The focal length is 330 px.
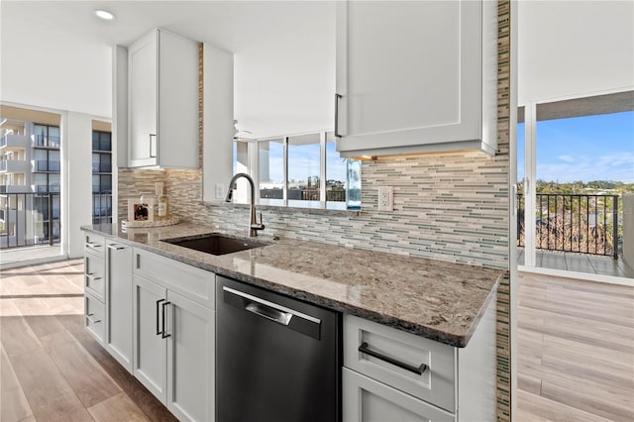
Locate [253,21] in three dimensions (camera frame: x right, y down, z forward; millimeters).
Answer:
(-469, -1392, 2396)

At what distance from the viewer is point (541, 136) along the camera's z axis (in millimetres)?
4773

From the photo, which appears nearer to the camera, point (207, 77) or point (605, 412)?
point (605, 412)

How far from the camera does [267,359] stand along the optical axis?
1162 millimetres

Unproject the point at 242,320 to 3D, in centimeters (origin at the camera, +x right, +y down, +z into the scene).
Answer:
(-29, 42, 125)

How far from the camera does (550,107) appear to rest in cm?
475

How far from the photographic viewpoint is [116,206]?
2832mm

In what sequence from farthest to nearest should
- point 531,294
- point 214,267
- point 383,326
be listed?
1. point 531,294
2. point 214,267
3. point 383,326

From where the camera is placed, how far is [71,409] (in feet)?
5.93

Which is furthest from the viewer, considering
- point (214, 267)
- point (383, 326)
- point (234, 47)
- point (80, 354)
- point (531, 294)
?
point (531, 294)

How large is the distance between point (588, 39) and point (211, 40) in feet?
10.8

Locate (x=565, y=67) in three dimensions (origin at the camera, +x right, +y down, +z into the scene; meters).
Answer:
(2.67, -1.54, 3.51)

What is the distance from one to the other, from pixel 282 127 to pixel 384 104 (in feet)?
18.8

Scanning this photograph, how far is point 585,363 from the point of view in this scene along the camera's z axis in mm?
2270

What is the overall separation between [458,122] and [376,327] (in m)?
0.72

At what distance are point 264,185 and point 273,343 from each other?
7170 mm

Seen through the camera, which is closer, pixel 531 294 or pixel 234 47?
pixel 234 47

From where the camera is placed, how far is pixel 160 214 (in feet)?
8.83

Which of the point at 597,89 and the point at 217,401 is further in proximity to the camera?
the point at 597,89

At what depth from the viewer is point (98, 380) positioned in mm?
2066

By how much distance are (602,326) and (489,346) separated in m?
2.55

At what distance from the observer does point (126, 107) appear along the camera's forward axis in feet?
9.26

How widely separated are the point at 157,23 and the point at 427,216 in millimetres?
2392
